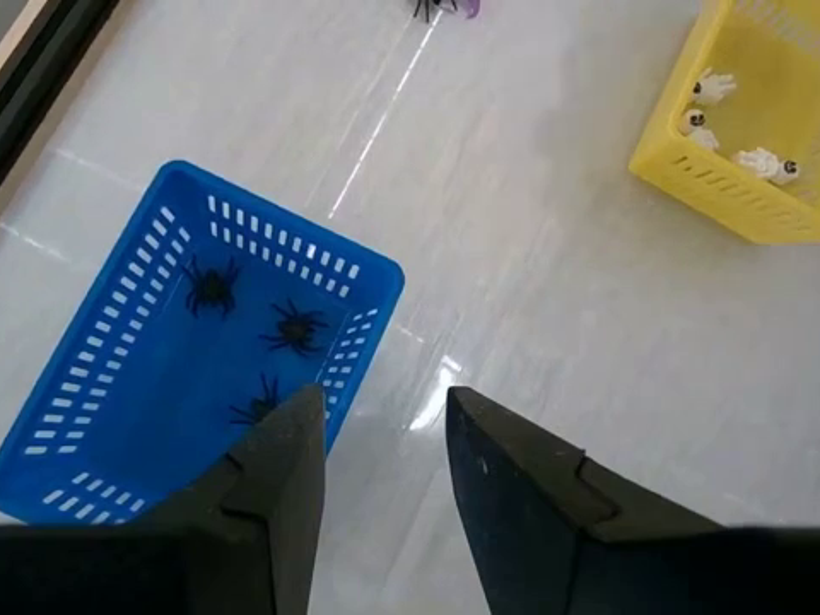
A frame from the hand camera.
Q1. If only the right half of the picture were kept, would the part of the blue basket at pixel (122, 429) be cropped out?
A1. yes

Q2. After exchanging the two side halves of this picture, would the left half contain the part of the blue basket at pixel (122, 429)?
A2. no

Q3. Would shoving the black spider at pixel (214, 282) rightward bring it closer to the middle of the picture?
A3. yes

